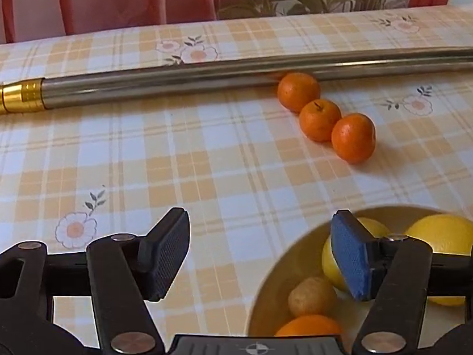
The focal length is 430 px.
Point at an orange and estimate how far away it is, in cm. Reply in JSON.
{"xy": [355, 131], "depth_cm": 31.4}
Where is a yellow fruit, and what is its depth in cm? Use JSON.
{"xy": [450, 234], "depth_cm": 21.8}
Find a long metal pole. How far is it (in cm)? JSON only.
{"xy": [30, 95], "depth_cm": 34.4}
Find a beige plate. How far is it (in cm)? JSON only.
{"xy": [301, 262], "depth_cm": 23.8}
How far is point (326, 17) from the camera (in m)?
0.529
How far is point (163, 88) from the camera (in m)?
0.371
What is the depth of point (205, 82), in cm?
37.6
